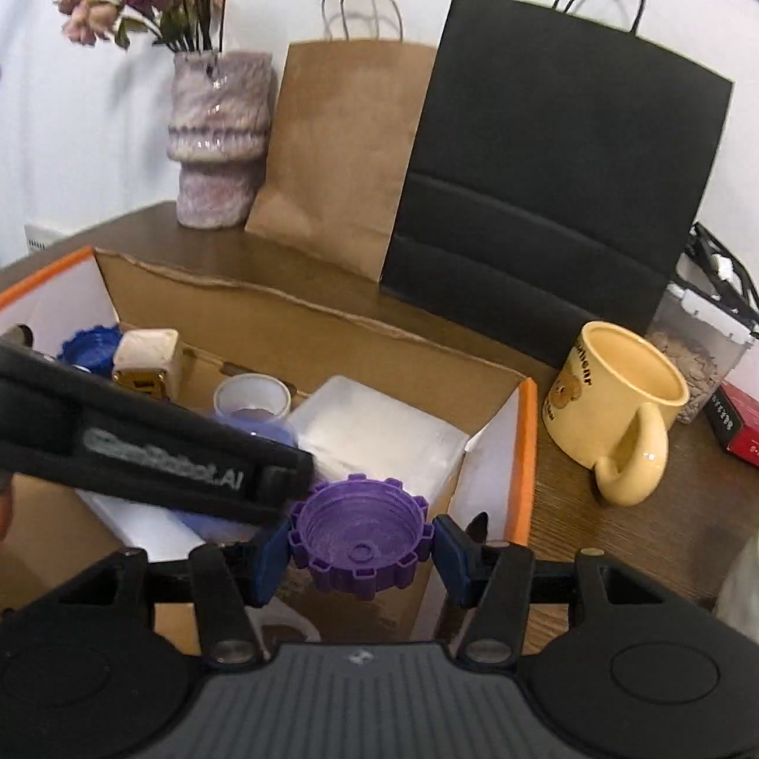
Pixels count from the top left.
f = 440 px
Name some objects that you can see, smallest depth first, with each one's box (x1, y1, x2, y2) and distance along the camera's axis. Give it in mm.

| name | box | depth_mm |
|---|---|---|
| clear plastic container | [288, 376, 468, 503] | 218 |
| white cup | [214, 373, 291, 422] | 243 |
| yellow mug | [542, 322, 689, 506] | 245 |
| black paper bag | [382, 0, 732, 366] | 280 |
| clear plastic container | [646, 283, 757, 423] | 296 |
| brown paper bag | [246, 40, 436, 281] | 372 |
| ceramic flower vase | [168, 51, 273, 229] | 394 |

